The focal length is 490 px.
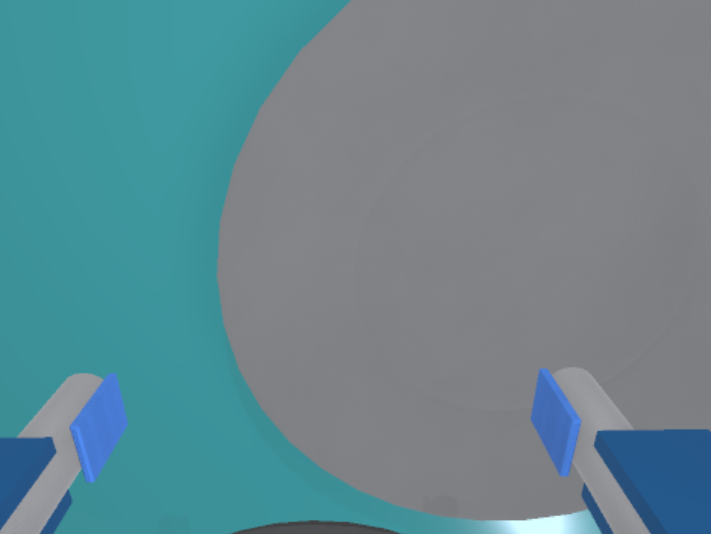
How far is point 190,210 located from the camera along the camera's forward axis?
20.0cm

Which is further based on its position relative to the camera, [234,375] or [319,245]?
[234,375]

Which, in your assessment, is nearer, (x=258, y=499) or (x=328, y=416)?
(x=328, y=416)

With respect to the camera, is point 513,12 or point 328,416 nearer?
point 513,12

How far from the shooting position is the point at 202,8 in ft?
0.561

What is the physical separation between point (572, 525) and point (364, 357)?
16.9 cm

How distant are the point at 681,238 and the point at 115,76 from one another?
0.231 meters

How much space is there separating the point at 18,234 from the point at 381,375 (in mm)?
168

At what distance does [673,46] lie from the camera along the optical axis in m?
0.169

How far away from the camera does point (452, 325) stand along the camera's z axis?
8.65 inches

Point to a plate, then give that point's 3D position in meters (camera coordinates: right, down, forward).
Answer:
[487,232], at (0.054, -0.014, 0.202)

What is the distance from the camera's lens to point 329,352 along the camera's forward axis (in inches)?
8.57

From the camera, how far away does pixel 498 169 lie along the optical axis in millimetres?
192

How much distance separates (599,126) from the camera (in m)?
0.186

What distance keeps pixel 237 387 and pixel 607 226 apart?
18.0cm

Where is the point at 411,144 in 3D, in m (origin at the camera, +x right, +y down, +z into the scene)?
(0.021, -0.046, 0.187)

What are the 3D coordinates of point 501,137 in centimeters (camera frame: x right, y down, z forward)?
(5.5, -4.9, 18.7)

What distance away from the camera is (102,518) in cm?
27.1
